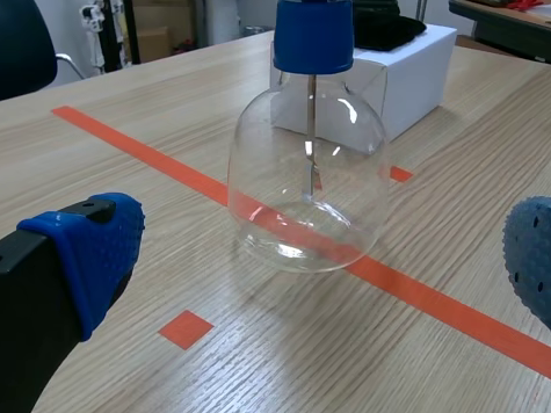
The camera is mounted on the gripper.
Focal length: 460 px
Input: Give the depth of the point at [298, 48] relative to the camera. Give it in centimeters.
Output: Roughly 20.1 cm from the viewpoint.
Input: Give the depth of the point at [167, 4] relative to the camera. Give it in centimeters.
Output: Roughly 233.0 cm from the viewpoint.
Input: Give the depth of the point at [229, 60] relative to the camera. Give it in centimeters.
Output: Roughly 62.1 cm from the viewpoint.
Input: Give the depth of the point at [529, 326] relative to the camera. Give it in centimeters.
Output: Roughly 22.9 cm from the viewpoint.
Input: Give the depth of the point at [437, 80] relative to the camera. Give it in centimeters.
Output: Roughly 45.1 cm from the viewpoint.
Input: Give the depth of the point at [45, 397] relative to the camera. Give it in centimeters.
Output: Roughly 19.4 cm from the viewpoint.
